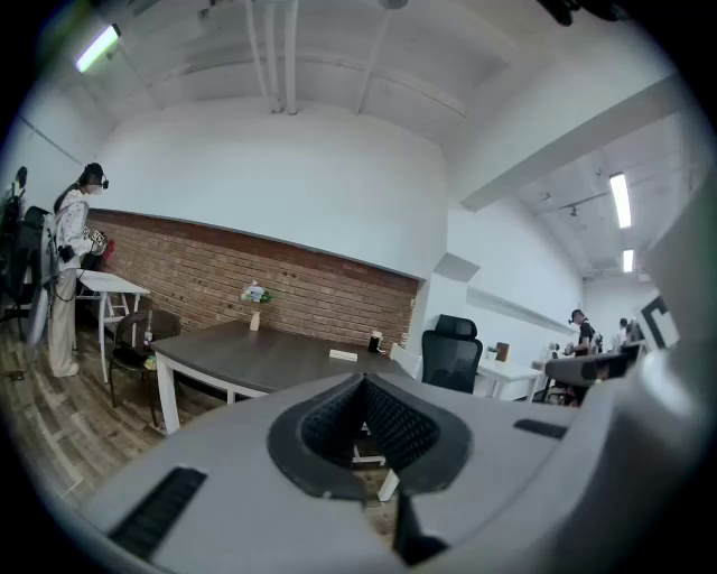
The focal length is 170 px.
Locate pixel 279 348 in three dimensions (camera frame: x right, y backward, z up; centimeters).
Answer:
(-45.3, -86.8, -34.0)

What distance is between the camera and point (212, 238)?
114.2cm

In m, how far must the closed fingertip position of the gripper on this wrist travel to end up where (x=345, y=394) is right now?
0.030

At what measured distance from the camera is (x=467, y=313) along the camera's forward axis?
1.595 meters

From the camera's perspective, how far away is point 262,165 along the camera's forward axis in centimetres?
113.3

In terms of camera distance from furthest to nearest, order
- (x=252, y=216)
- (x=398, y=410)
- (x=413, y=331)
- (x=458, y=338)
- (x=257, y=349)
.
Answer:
1. (x=413, y=331)
2. (x=458, y=338)
3. (x=252, y=216)
4. (x=257, y=349)
5. (x=398, y=410)

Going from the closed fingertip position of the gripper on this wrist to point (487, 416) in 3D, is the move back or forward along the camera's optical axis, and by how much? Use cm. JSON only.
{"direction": "back", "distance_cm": 6.2}

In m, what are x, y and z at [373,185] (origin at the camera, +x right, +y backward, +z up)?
(0.115, -1.327, 0.881)

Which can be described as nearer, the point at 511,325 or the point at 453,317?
the point at 453,317

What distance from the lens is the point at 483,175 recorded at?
3.312 feet

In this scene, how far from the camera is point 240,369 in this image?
517 millimetres

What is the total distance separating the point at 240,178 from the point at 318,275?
1.071m

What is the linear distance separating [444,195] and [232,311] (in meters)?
2.203

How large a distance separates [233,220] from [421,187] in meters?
1.663

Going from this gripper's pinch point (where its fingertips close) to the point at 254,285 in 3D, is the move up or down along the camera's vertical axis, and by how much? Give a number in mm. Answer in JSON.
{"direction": "up", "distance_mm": 69}

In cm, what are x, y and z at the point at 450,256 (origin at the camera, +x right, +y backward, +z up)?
(70.6, -121.7, 24.6)

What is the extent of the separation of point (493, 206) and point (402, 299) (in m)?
1.692

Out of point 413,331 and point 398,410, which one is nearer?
point 398,410

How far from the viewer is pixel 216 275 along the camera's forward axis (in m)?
1.142

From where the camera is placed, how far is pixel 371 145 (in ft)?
4.463

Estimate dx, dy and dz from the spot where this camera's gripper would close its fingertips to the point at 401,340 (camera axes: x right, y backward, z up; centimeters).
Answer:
(35.8, -133.1, -41.3)

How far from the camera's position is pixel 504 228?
167.8cm

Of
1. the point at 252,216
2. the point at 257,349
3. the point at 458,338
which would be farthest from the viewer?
the point at 458,338

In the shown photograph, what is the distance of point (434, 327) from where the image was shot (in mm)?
1301

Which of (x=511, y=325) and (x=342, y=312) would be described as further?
(x=511, y=325)

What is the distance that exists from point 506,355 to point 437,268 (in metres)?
1.462

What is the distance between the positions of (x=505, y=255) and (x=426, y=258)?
1.199 meters
